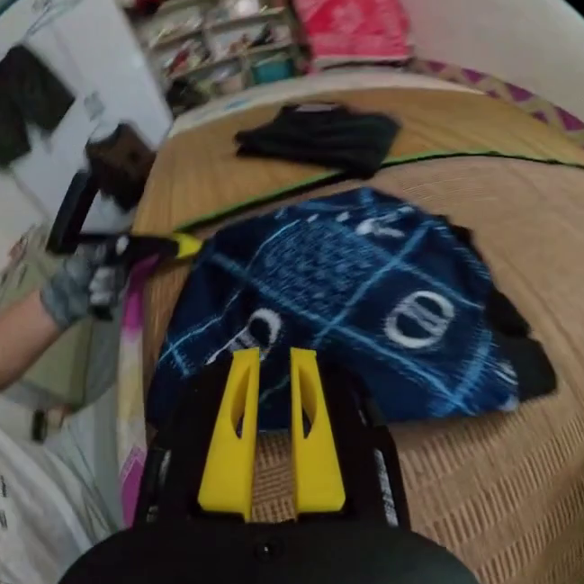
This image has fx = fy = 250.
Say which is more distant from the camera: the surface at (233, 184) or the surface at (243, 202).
the surface at (233, 184)
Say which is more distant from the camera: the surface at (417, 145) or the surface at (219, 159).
the surface at (219, 159)
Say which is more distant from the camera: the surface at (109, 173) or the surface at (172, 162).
the surface at (109, 173)
